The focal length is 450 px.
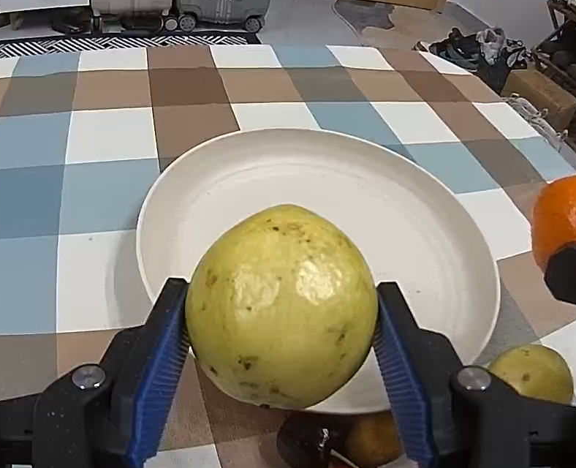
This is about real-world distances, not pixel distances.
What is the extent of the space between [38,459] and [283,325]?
0.060 metres

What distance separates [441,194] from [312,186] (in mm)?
90

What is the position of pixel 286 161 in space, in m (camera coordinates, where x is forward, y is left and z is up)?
(0.316, 0.001, 0.051)

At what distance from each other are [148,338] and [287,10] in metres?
2.346

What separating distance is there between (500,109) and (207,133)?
0.344 meters

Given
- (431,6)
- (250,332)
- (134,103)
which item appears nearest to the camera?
(250,332)

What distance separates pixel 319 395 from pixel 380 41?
2.201 meters

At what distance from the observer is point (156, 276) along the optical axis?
221mm

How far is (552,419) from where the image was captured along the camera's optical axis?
0.074 metres

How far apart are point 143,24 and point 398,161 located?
5.490ft

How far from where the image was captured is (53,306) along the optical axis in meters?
0.220

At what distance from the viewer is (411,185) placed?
0.308m

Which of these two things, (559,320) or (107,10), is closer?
(559,320)

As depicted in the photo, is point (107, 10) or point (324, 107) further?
point (107, 10)

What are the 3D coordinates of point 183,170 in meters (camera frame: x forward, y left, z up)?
(0.273, 0.065, 0.039)

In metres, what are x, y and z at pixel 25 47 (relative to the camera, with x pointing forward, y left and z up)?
(1.427, 1.027, 0.693)

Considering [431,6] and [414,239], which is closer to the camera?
[414,239]

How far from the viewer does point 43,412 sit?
0.069 meters

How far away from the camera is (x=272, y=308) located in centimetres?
10.2

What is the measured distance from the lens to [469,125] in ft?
1.406

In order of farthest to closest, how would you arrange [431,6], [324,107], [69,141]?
[431,6] > [324,107] > [69,141]

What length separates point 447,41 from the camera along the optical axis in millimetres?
1865

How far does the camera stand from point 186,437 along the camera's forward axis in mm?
190
